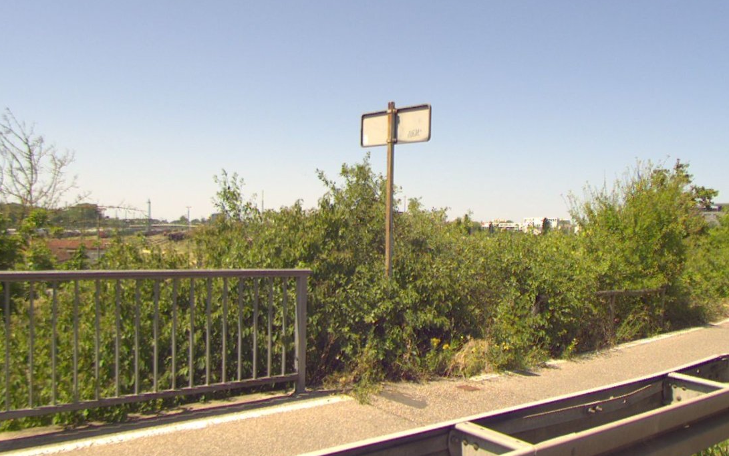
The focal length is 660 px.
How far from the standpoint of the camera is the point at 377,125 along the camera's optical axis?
22.6 feet

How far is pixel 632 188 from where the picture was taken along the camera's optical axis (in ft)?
40.0

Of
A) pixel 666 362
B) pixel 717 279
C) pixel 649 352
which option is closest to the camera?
pixel 666 362

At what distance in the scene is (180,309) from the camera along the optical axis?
18.1 ft

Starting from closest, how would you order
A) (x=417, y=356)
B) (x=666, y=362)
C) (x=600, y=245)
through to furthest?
(x=417, y=356) → (x=666, y=362) → (x=600, y=245)

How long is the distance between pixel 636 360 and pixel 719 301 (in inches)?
305

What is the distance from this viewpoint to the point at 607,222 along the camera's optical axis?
11.5 m

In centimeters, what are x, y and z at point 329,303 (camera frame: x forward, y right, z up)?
(628, -33, -69)

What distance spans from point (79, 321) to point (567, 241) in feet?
23.4

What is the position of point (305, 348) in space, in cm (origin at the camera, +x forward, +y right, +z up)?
(543, -48, -95)

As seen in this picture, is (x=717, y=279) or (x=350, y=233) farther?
(x=717, y=279)

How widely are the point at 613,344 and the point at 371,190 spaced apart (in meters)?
4.07

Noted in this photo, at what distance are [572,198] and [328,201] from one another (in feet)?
23.5

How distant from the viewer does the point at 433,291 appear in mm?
6954

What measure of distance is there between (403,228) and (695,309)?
26.0 feet

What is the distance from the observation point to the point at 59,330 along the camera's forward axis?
4971 millimetres

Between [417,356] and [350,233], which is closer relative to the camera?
[417,356]

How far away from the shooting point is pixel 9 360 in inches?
171

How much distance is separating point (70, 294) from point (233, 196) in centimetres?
199

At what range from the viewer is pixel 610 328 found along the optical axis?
9.56 meters

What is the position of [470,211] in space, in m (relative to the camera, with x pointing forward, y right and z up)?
(10.35, 1.66, 0.24)

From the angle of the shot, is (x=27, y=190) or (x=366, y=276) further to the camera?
(x=27, y=190)

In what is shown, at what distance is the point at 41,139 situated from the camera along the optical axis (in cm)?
1063
